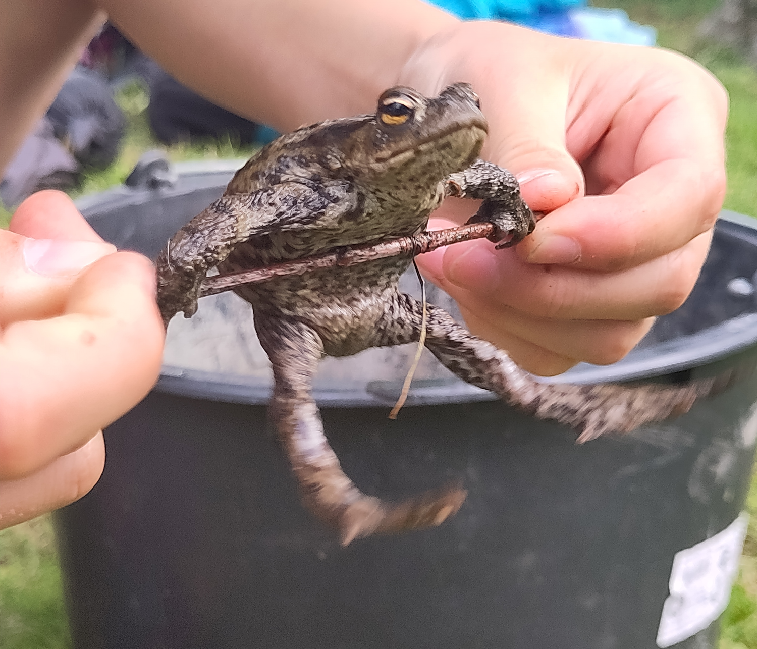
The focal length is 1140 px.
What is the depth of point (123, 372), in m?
0.235
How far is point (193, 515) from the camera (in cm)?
38.2
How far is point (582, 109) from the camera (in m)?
0.379
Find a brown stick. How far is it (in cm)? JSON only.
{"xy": [349, 255], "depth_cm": 26.6}
